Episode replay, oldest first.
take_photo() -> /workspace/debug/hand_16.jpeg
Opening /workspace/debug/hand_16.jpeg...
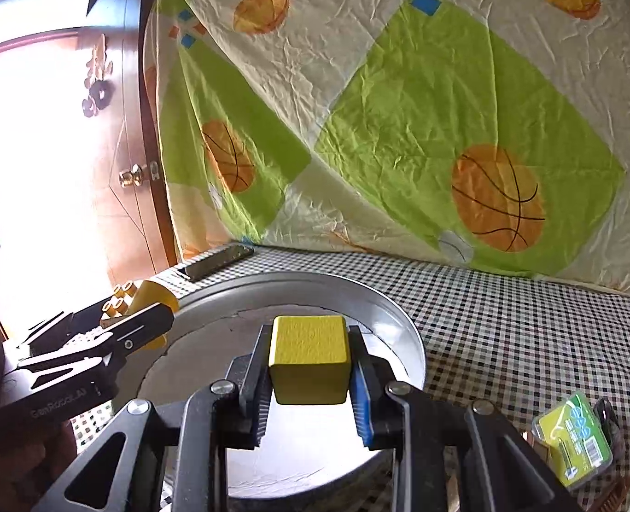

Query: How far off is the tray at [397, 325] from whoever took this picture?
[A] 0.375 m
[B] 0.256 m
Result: B
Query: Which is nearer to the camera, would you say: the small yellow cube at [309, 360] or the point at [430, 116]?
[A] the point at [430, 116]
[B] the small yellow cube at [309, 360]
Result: B
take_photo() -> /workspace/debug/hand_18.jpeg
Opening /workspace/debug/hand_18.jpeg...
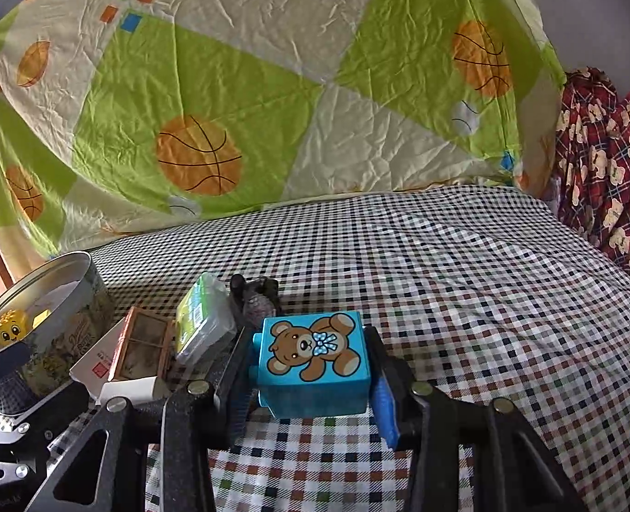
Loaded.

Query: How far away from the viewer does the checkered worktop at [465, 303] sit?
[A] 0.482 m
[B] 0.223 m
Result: B
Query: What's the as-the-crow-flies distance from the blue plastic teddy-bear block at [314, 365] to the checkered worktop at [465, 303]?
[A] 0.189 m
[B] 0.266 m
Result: A
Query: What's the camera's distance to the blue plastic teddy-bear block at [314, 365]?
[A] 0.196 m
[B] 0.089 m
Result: B
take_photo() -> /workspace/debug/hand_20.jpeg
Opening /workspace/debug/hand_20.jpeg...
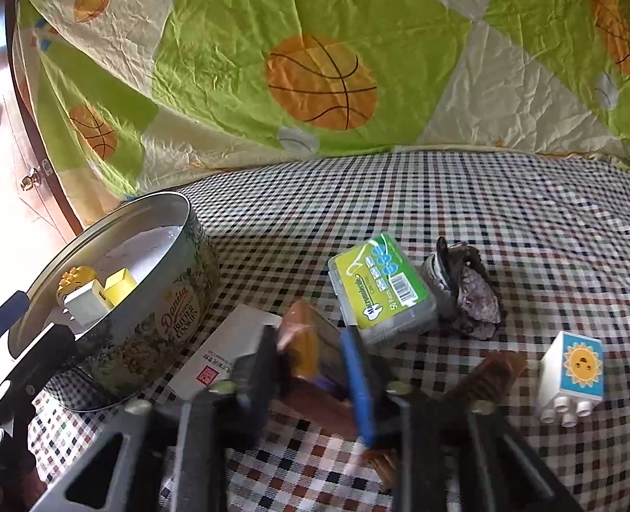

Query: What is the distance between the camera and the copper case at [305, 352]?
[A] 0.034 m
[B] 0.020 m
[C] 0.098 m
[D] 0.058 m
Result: C
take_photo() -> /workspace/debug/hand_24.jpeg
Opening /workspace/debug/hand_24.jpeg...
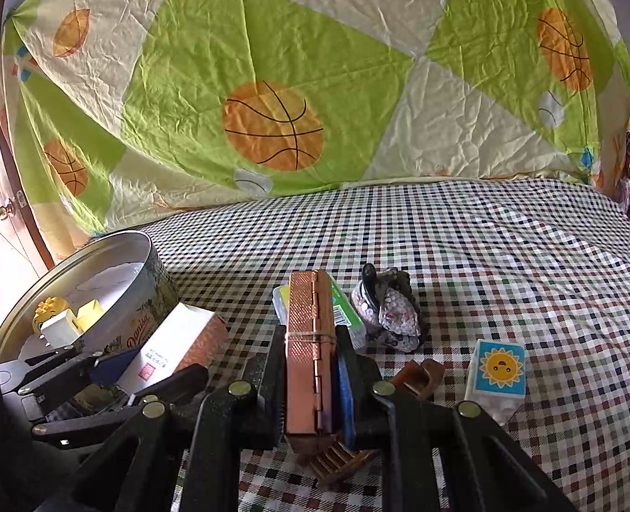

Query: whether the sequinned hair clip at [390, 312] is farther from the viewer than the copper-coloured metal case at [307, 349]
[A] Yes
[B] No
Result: A
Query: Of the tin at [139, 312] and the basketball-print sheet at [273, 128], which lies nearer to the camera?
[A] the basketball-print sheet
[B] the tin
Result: B
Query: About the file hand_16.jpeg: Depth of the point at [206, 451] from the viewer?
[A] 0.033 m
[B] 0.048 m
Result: B
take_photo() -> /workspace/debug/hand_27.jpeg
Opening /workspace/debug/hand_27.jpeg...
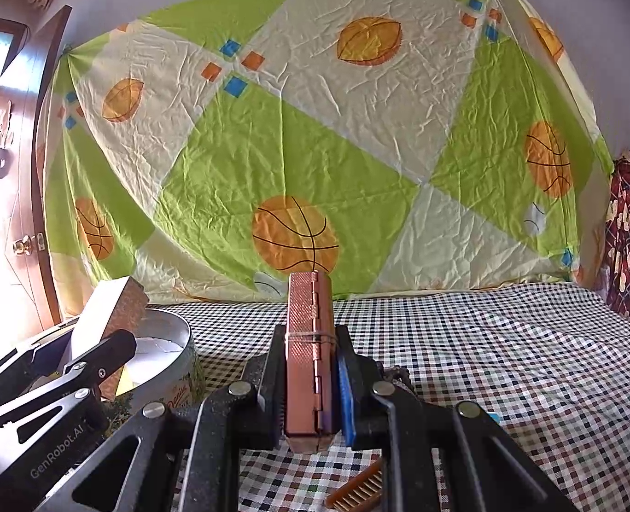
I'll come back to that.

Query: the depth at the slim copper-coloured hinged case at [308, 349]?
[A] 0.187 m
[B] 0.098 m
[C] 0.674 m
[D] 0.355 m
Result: B
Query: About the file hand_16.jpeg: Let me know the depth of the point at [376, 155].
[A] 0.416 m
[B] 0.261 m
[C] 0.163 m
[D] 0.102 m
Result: A
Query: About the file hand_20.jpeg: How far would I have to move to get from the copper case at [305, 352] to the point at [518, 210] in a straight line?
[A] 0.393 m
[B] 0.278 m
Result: B
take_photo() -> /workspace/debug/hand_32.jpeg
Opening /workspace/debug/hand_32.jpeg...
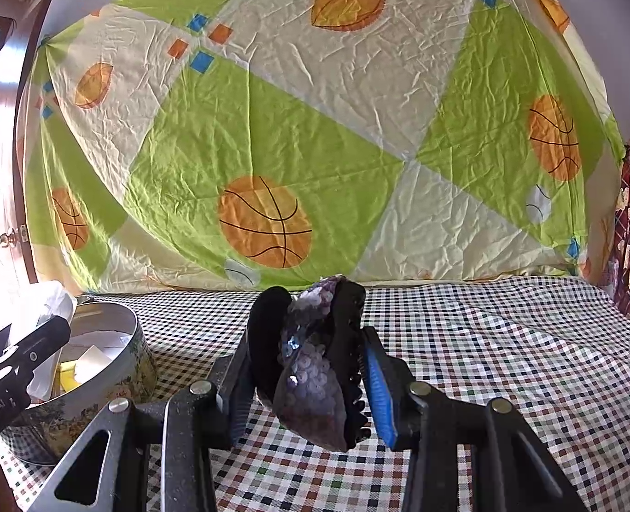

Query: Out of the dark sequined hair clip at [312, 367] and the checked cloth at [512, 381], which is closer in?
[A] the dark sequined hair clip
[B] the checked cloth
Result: A
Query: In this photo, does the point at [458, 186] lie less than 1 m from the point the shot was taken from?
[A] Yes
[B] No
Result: A
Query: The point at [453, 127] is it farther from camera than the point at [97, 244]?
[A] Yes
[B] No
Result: B
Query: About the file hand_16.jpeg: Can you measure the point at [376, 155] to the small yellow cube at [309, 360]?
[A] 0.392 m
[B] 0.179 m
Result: A
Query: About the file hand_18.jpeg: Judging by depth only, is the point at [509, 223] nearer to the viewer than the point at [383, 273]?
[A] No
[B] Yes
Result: A
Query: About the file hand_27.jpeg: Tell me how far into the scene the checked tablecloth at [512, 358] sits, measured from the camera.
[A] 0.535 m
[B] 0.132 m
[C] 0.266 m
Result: C
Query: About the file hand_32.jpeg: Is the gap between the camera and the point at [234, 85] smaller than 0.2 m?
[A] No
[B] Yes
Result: A
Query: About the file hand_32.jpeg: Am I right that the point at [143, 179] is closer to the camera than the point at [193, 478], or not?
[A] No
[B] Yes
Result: A
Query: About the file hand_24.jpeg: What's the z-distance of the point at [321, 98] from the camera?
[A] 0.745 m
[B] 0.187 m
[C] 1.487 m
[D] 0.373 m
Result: D
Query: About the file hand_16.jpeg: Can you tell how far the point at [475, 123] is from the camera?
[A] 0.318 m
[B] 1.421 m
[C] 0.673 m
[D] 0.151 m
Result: A
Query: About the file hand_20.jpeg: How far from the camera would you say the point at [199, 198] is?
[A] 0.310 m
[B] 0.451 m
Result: B
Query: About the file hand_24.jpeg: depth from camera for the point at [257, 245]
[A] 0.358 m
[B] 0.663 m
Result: A
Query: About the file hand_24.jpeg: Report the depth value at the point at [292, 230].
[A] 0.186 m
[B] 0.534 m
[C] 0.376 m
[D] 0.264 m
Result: C
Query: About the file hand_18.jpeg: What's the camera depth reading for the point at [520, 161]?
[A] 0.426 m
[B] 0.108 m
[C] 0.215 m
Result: A
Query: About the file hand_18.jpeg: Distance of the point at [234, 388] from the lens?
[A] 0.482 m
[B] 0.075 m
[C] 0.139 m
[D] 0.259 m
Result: B
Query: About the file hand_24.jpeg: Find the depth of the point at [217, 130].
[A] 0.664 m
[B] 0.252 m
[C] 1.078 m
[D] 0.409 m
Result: D
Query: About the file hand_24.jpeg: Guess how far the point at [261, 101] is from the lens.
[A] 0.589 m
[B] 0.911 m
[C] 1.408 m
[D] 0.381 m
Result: D
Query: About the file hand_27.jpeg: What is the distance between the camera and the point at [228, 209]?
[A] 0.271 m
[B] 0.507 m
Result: B
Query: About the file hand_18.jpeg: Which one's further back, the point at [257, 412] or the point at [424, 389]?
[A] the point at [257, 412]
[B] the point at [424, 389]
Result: A
